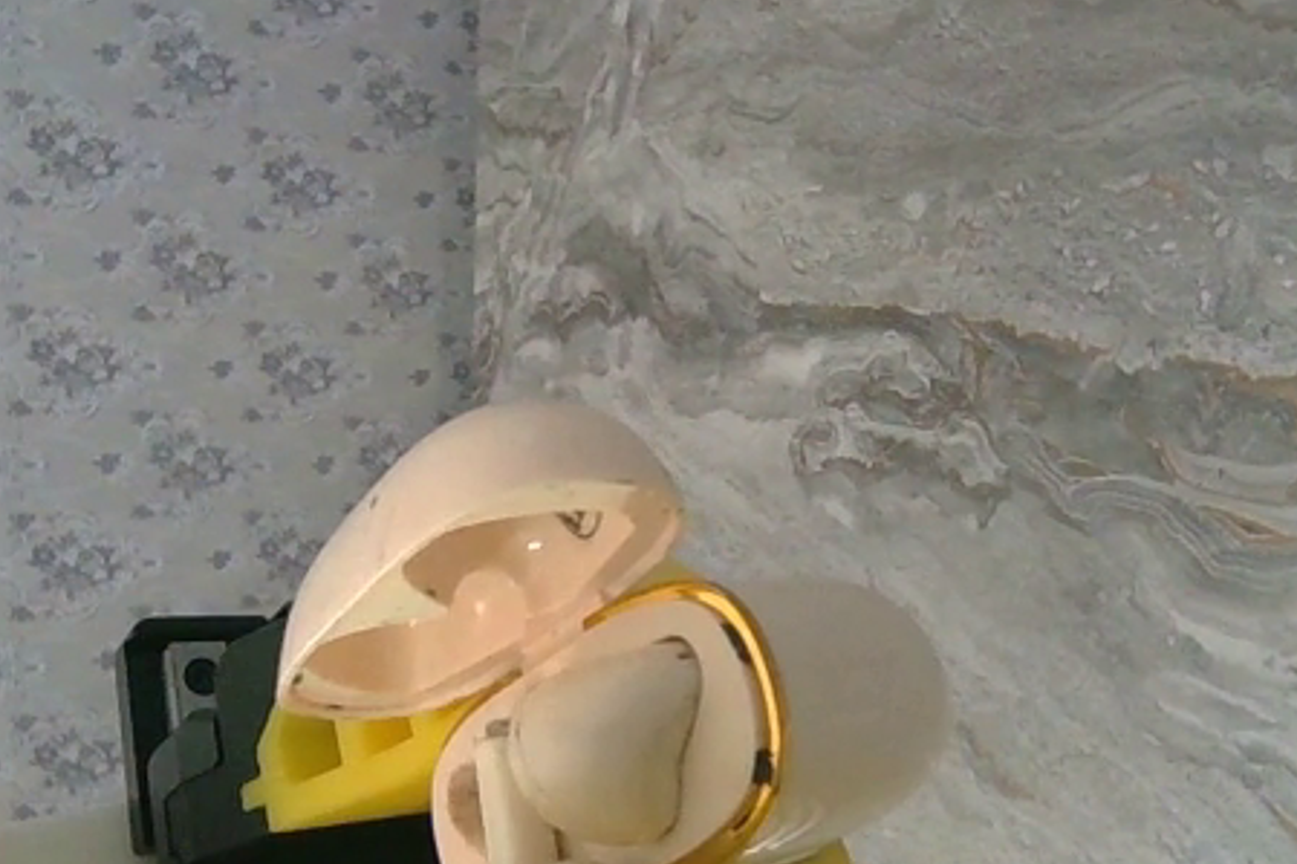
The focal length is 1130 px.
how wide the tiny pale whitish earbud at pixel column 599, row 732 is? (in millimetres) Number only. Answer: 13
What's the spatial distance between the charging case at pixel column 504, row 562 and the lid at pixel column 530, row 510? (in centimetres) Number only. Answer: 1.5
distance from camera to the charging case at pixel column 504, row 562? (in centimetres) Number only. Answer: 10.1
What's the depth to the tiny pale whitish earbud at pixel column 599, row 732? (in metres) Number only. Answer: 0.084
